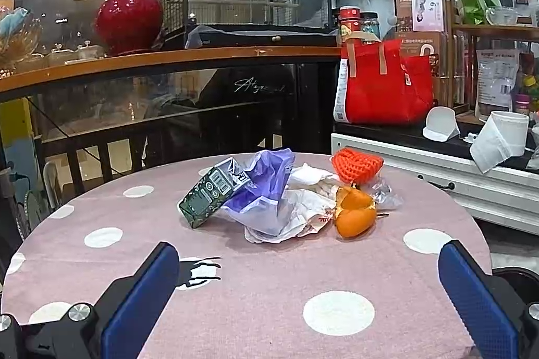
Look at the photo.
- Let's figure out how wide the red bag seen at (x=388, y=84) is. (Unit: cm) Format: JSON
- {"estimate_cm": 30.9}
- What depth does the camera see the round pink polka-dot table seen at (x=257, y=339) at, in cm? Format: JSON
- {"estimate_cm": 26.0}
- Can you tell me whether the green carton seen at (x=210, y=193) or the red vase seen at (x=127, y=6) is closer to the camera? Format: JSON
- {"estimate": "green carton"}
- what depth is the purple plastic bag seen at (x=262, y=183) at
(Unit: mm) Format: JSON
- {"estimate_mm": 435}
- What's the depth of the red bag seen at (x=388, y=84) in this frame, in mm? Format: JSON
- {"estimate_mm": 919}
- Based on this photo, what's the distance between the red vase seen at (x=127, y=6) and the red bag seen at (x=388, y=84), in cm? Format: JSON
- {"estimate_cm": 83.4}
